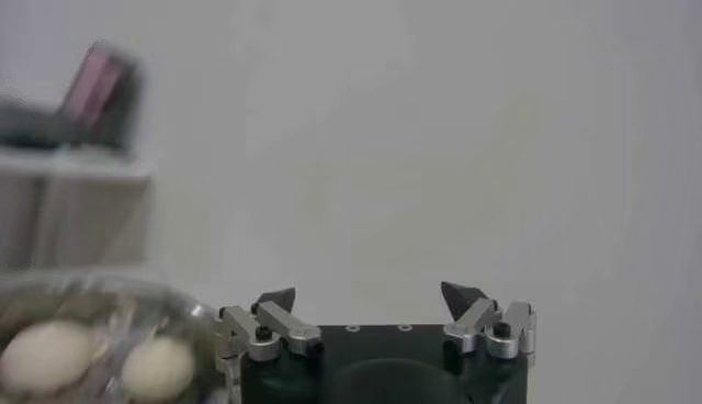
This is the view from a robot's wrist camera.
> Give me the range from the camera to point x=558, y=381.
41.9 cm
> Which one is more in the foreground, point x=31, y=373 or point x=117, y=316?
Point x=31, y=373
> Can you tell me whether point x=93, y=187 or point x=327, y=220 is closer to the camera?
Point x=327, y=220
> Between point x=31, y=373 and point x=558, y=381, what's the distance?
56.2 cm
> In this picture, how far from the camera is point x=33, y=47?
105.6 cm
